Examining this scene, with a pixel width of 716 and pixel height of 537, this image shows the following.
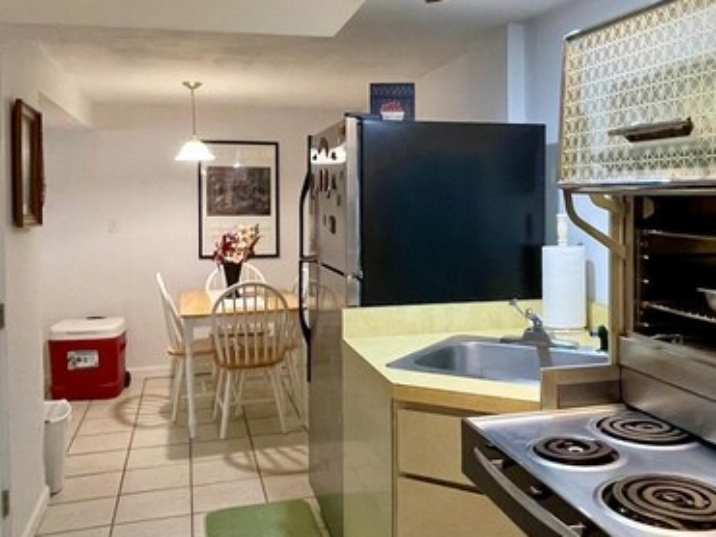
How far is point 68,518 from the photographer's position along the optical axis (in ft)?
10.4

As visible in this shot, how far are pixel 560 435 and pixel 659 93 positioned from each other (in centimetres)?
70

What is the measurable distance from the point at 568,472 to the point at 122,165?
5.02 m

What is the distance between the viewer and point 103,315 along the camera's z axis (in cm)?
550

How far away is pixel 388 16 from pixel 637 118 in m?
1.82

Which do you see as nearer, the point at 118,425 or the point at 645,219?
the point at 645,219

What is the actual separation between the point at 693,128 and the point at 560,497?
631mm

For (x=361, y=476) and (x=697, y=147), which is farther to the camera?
(x=361, y=476)

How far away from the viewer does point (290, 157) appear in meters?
5.74

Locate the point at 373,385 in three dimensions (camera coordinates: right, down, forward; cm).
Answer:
(5, 36, 208)

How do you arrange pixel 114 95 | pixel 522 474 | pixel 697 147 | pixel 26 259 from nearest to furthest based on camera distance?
pixel 697 147 < pixel 522 474 < pixel 26 259 < pixel 114 95

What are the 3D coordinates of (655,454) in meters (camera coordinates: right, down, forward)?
(0.56, 0.35, 1.23)

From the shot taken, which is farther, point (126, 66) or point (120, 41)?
point (126, 66)

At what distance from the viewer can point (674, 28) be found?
1.05 metres

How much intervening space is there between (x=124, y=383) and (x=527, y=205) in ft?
12.5

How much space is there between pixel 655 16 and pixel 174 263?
499 centimetres

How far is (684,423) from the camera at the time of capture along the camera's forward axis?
1.29 m

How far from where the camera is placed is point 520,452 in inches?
48.8

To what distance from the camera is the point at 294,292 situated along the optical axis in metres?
4.86

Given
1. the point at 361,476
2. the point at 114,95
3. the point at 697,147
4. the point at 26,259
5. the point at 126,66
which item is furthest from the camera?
the point at 114,95

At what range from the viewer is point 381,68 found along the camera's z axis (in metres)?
3.91

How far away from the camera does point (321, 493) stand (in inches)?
120

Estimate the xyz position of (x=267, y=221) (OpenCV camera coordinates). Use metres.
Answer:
(-0.79, -0.43, 5.73)
